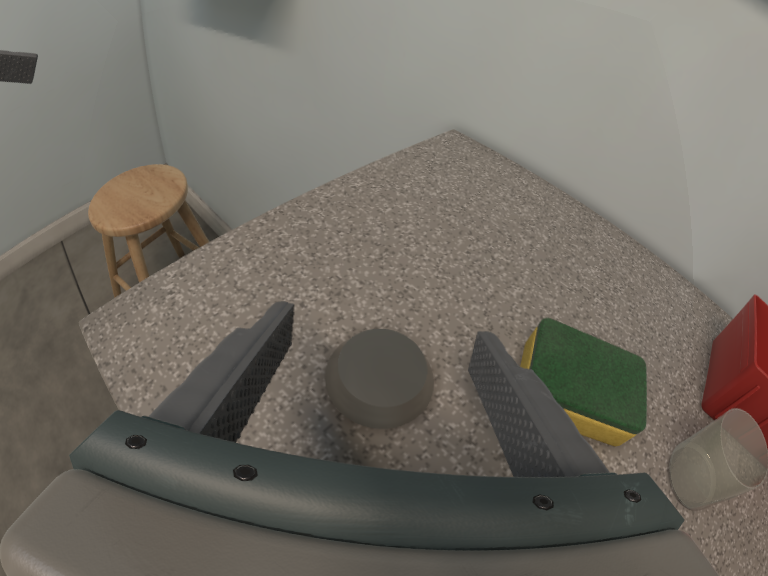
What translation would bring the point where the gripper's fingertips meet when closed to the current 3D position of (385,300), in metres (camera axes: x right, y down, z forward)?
(0.001, -0.017, 0.091)

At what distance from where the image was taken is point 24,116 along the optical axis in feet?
2.984

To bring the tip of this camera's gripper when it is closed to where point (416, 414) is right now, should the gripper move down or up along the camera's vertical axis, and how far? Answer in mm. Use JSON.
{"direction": "down", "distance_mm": 52}

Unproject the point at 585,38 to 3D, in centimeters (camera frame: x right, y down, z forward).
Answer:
(21.7, -26.9, 32.6)

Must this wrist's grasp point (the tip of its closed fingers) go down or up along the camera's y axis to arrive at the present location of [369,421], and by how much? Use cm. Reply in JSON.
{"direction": "down", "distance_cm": 5.3}

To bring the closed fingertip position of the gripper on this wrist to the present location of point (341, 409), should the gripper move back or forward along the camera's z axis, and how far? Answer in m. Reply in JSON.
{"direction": "forward", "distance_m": 0.026}

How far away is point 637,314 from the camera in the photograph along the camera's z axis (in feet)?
1.063

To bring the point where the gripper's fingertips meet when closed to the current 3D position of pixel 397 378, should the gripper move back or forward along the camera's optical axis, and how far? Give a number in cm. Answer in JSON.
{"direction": "forward", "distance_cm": 3.0}

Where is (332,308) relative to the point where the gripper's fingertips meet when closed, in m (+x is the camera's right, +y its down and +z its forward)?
(-0.038, -0.012, 0.080)

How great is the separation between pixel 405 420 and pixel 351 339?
0.062 meters

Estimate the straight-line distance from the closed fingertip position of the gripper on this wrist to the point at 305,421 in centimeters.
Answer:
7.5

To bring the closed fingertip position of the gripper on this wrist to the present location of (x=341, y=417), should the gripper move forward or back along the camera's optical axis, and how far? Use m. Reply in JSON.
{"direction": "forward", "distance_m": 0.026}

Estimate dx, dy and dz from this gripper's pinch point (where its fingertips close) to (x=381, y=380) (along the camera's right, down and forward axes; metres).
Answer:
(-0.001, 0.029, 0.028)

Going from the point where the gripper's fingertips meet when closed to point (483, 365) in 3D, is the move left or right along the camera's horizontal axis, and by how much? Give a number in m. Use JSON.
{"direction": "right", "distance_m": 0.048}

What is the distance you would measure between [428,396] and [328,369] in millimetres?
66

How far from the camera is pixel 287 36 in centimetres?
63.3

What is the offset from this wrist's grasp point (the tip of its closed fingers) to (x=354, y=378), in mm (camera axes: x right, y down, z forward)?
(-18, 28, 26)

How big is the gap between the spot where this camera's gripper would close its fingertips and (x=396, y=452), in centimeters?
7.4

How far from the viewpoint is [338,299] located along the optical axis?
0.293m

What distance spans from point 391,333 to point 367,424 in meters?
0.062
